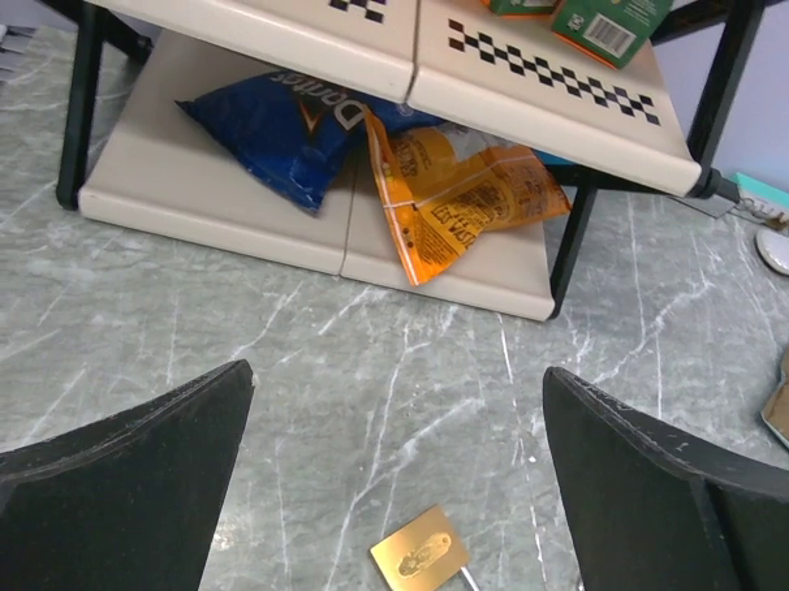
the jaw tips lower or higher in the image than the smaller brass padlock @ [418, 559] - Higher.
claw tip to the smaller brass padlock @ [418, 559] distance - 0.29 metres.
